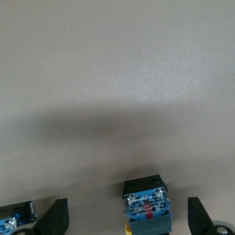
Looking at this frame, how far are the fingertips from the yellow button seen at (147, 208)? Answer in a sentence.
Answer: From the fingertips, the distance to the yellow button seen at (147, 208) comes to 16 mm.
